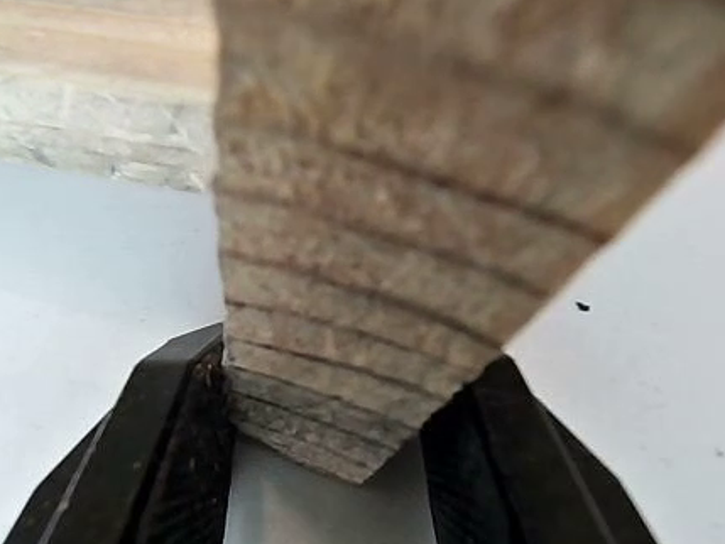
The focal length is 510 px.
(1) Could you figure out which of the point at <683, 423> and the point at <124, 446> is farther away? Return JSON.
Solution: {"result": "point at <683, 423>"}
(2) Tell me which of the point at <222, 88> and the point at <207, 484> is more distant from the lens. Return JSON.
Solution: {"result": "point at <207, 484>"}
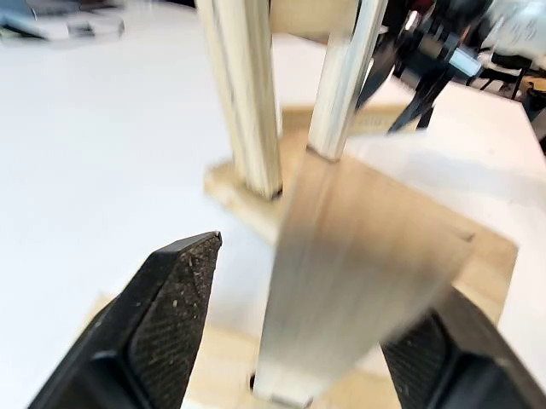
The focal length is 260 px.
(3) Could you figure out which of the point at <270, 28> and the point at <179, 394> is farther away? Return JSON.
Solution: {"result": "point at <270, 28>"}
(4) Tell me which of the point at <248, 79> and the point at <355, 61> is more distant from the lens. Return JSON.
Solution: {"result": "point at <355, 61>"}
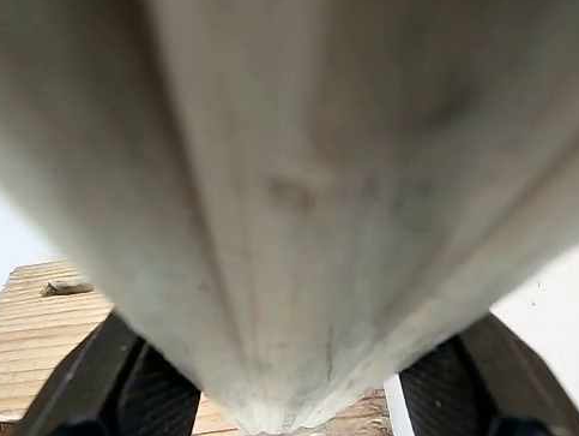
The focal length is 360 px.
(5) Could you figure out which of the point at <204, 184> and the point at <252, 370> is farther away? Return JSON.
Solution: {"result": "point at <252, 370>"}
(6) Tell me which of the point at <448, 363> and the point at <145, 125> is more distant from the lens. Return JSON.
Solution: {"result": "point at <448, 363>"}
